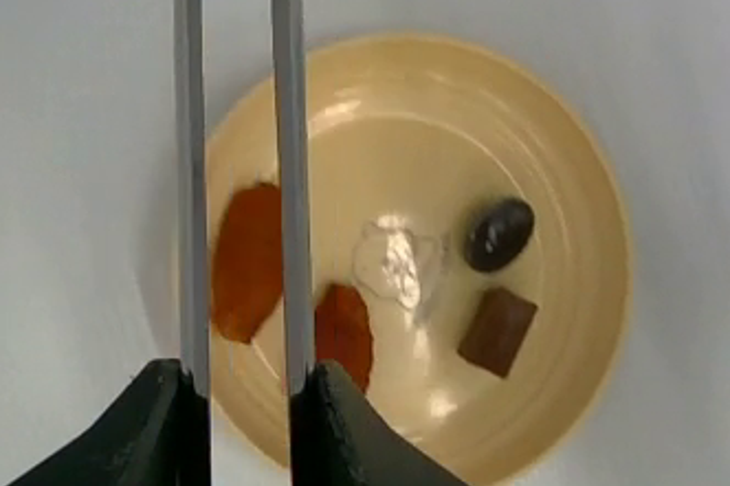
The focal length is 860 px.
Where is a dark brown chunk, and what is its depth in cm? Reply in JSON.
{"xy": [504, 315], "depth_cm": 36.7}
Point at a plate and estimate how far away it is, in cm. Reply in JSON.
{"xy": [427, 126], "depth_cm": 37.9}
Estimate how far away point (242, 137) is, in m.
0.358
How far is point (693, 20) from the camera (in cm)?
40.3
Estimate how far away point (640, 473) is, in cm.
39.7
